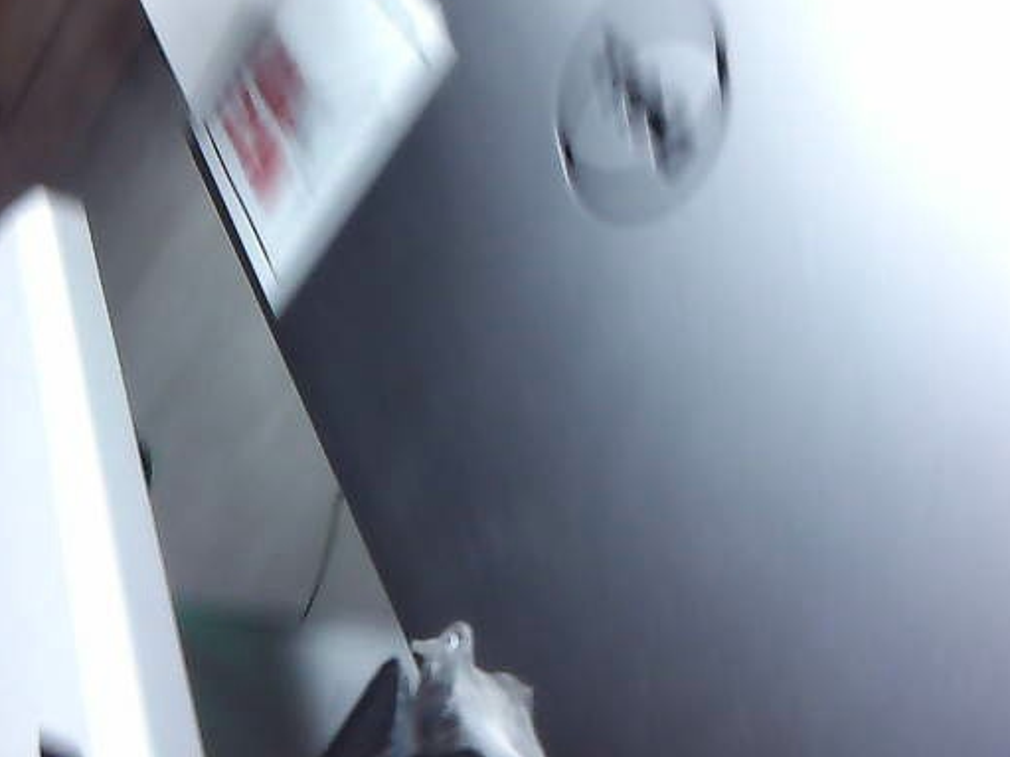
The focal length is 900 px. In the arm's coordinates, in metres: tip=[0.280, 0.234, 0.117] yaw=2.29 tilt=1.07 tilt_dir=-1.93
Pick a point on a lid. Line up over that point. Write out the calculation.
Lid: pixel (617, 143)
Spot straight below the gripper: (762, 656)
Gap right in the image ≈ -0.017 m
Gap up in the image ≈ 0.100 m
Image right, in the arm's axes = (cos(yaw), sin(yaw)) = (cos(2.29), sin(2.29)) = (-0.659, 0.752)
Image up, in the arm's axes = (-sin(yaw), cos(yaw)) = (-0.752, -0.659)
Move = gap right × image right + gap up × image up = -0.017 × (-0.659, 0.752) + 0.100 × (-0.752, -0.659) = (-0.064, -0.079) m
New position = tip + move = (0.280, 0.234) + (-0.064, -0.079) = (0.216, 0.155) m
Length of the move = √((-0.064)² + (-0.079)²) = 0.102 m
Lined up before the move (within 0.02 m)? 0.102 ≥ 0.02, so no
